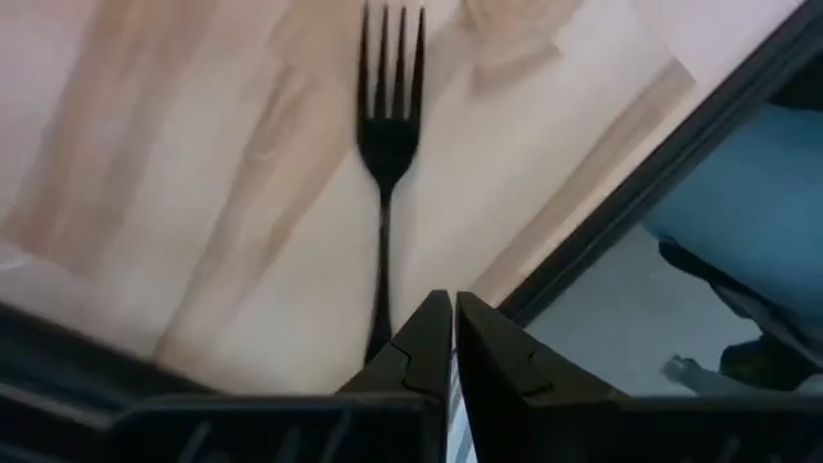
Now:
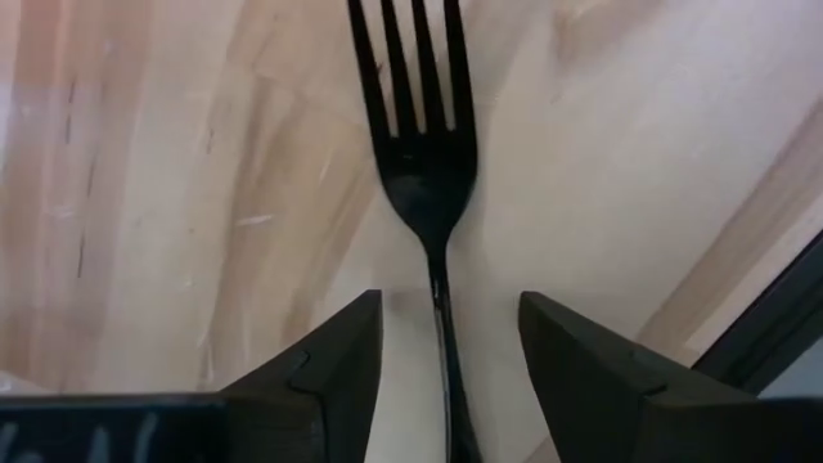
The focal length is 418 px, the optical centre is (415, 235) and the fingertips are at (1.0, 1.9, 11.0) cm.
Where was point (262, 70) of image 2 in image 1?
[289, 57]
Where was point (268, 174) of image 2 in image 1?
[278, 127]
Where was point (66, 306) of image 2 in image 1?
[96, 203]
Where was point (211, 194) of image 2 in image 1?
[234, 136]
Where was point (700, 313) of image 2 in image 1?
[531, 249]
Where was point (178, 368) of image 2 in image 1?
[181, 262]
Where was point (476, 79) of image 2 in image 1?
[426, 87]
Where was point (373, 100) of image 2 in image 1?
[361, 92]
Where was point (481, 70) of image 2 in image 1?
[430, 82]
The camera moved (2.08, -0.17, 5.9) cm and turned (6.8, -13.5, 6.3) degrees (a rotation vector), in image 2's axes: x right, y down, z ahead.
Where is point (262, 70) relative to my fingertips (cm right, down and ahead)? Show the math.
Same point in image 1: (289, 57)
Lens distortion: small
Without the rotation = (289, 57) rotated by (-6.8, 13.5, -6.3) degrees = (379, 128)
Disparity in x = 379 - 262 = 117 px
Pixels from centre = 379 - 415 = -36 px
Depth = (focal length * move right - pixels from centre * move ahead) / disparity = (418 * 2.08 - (-36) * 5.9) / 117 = (869.44 - (-212.4)) / 117 = 1081.84 / 117 = 9.2 cm
Right of the camera = (x - centre x) * depth / focal length = (262 - 415) * 9.2 / 418 = -3.4 cm
Down from the camera = (y - centre y) * depth / focal length = (70 - 235) * 9.2 / 418 = -3.6 cm
From the fingertips = (right, down, depth) - fingertips = (-3.4, -3.6, 9.2) - (1.0, 1.9, 11.0) = (-4.4, -5.5, -1.8) cm
Between the fingers? no
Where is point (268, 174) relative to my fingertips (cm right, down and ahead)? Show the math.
Same point in image 1: (278, 127)
Lens distortion: small
Without the rotation = (278, 127) rotated by (-6.8, 13.5, -6.3) degrees = (375, 192)
Disparity in x = 375 - 268 = 107 px
Pixels from centre = 375 - 415 = -40 px
Depth = (focal length * move right - pixels from centre * move ahead) / disparity = (418 * 2.08 - (-40) * 5.9) / 107 = (869.44 - (-236)) / 107 = 1105.44 / 107 = 10.3 cm
Right of the camera = (x - centre x) * depth / focal length = (268 - 415) * 10.3 / 418 = -3.6 cm
Down from the camera = (y - centre y) * depth / focal length = (174 - 235) * 10.3 / 418 = -1.5 cm
From the fingertips = (right, down, depth) - fingertips = (-3.6, -1.5, 10.3) - (1.0, 1.9, 11.0) = (-4.6, -3.4, -0.7) cm
Between the fingers? no
